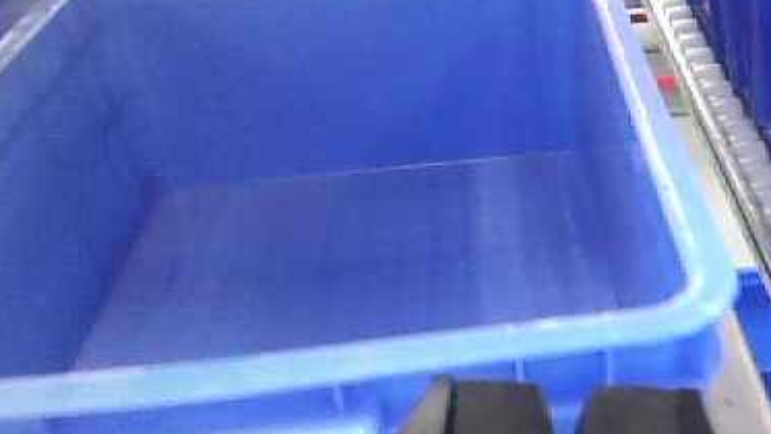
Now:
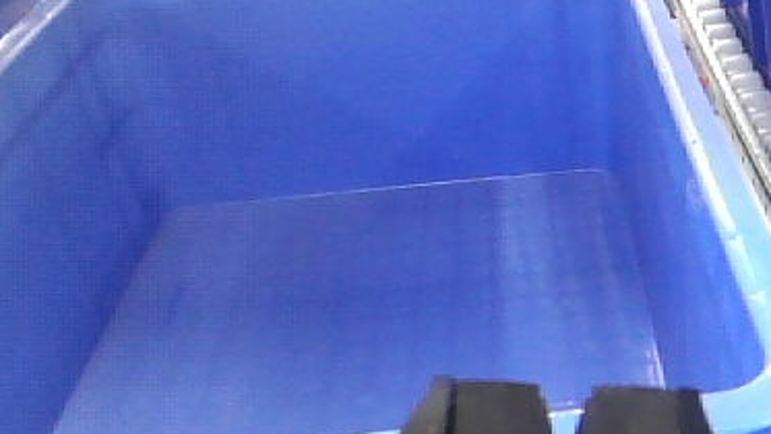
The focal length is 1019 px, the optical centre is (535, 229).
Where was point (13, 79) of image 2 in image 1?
[23, 65]
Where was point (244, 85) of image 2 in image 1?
[235, 74]
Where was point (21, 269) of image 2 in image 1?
[32, 240]
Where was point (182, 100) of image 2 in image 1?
[177, 88]
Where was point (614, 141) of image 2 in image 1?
[581, 125]
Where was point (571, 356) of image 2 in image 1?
[539, 318]
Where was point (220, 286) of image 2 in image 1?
[213, 260]
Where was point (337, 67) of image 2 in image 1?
[322, 56]
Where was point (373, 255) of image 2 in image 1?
[356, 231]
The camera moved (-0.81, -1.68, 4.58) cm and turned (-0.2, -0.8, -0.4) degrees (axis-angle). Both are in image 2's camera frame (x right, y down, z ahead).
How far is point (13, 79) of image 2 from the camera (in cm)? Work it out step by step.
Match in image 1: (23, 65)
Lens distortion: small
Without the rotation = (23, 65) rotated by (0.2, 0.8, 0.4) degrees = (42, 59)
Parallax in x = 42 − 13 = 29 px
Pixels from centre = 42 − 535 = -493 px
Depth = (focal length × move right − pixels from centre × move ahead) / parallax = (1019 × (-0.81) − (-493) × 4.58) / 29 = (-825.39 − (-2257.94)) / 29 = 1432.55 / 29 = 49.4 cm
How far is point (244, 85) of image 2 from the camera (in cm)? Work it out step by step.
Match in image 1: (235, 74)
Lens distortion: small
Without the rotation = (235, 74) rotated by (0.2, 0.8, 0.4) degrees = (251, 69)
Parallax in y = 69 − 85 = -16 px
Pixels from centre = 69 − 229 = -160 px
Depth = (focal length × move down − pixels from centre × move ahead) / parallax = (1019 × (-1.68) − (-160) × 4.58) / (-16) = (-1711.92 − (-732.8)) / (-16) = -979.12 / (-16) = 61.2 cm
